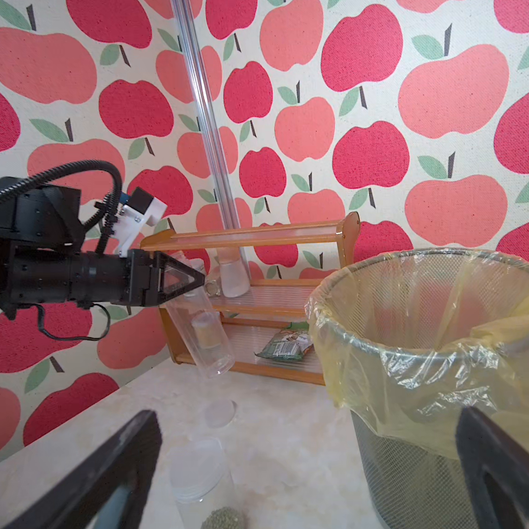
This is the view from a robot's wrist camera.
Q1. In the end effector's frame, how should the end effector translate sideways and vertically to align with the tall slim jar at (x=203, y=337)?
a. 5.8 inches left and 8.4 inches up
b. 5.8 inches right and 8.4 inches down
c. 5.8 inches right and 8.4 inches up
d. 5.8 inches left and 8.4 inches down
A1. d

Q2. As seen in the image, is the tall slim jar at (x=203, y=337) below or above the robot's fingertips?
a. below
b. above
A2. b

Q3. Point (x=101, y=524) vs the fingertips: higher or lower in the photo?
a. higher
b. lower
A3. b

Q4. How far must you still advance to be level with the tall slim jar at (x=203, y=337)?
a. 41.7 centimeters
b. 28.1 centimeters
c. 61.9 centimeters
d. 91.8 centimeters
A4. b

